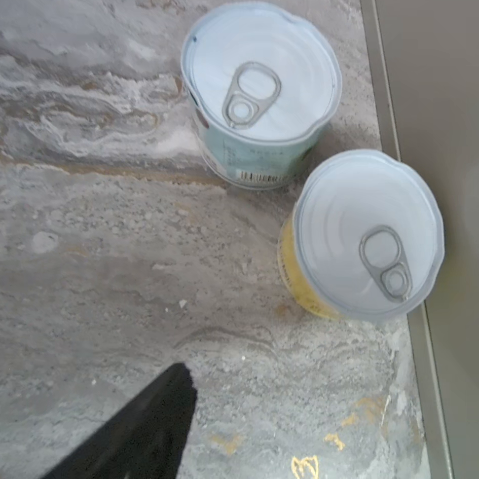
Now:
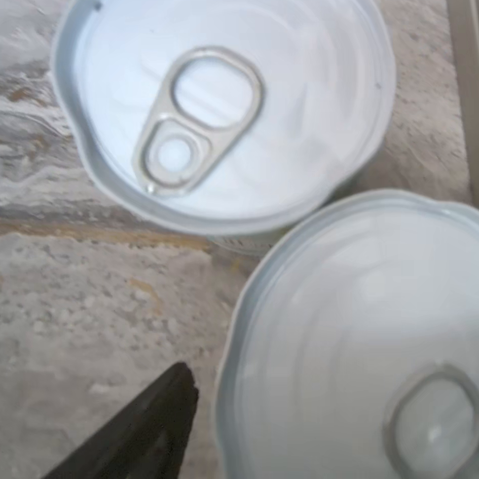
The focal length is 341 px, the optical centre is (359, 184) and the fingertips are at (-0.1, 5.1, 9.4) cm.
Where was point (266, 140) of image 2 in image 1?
[282, 107]
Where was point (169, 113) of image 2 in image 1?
[237, 91]
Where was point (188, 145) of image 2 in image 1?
[247, 106]
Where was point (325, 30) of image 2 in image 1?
[307, 58]
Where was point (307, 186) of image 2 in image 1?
[303, 128]
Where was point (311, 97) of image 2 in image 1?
[302, 89]
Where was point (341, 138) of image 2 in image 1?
[317, 109]
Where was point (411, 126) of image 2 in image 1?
[347, 119]
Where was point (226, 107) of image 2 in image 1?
[263, 91]
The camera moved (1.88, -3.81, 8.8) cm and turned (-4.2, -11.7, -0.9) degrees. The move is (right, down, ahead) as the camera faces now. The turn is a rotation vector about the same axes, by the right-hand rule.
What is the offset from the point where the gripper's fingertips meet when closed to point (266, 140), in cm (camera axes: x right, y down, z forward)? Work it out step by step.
Same point in image 1: (282, 107)
Lens distortion: small
Without the rotation = (282, 107) rotated by (4.2, 11.7, 0.9) degrees = (354, 82)
Shift in x = 354 - 266 = 88 px
Pixels from centre = 354 - 359 = -5 px
Depth = (focal length * move right - pixels from centre * move ahead) / shift = (341 * 1.88 - (-5) * 8.8) / 88 = (641.08 - (-44)) / 88 = 685.08 / 88 = 7.8 cm
Right of the camera = (x - centre x) * depth / focal length = (266 - 359) * 7.8 / 341 = -2.1 cm
Down from the camera = (y - centre y) * depth / focal length = (140 - 184) * 7.8 / 341 = -1.0 cm
Offset = (right, down, depth) - fingertips = (-2.1, -1.0, 7.8) - (-0.1, 5.1, 9.4) = (-2.0, -6.1, -1.6) cm
Between the fingers? no
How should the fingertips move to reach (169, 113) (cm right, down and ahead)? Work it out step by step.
Same point in image 1: (237, 91)
Lens distortion: small
Without the rotation = (237, 91) rotated by (4.2, 11.7, 0.9) degrees = (311, 68)
Shift in x = 311 - 169 = 142 px
Pixels from centre = 311 - 359 = -48 px
Depth = (focal length * move right - pixels from centre * move ahead) / shift = (341 * 1.88 - (-48) * 8.8) / 142 = (641.08 - (-422.4)) / 142 = 1063.48 / 142 = 7.5 cm
Right of the camera = (x - centre x) * depth / focal length = (169 - 359) * 7.5 / 341 = -4.2 cm
Down from the camera = (y - centre y) * depth / focal length = (113 - 184) * 7.5 / 341 = -1.6 cm
Offset = (right, down, depth) - fingertips = (-4.2, -1.6, 7.5) - (-0.1, 5.1, 9.4) = (-4.1, -6.7, -1.9) cm
Between the fingers? no
